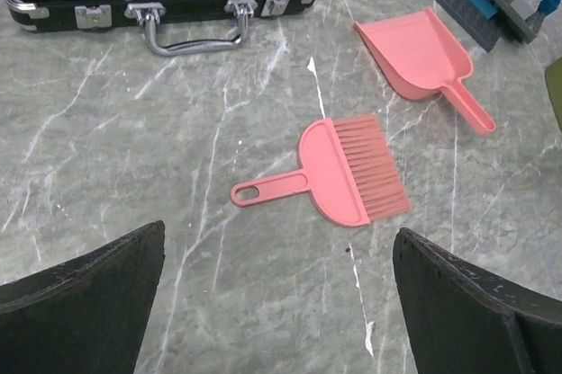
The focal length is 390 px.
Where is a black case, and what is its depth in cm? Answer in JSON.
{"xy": [142, 7], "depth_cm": 34.2}
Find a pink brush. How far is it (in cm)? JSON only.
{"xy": [347, 173], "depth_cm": 41.0}
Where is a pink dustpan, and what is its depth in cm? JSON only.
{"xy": [423, 61], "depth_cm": 52.4}
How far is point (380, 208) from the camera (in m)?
0.42
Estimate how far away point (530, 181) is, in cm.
54.0
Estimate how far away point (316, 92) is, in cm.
43.9
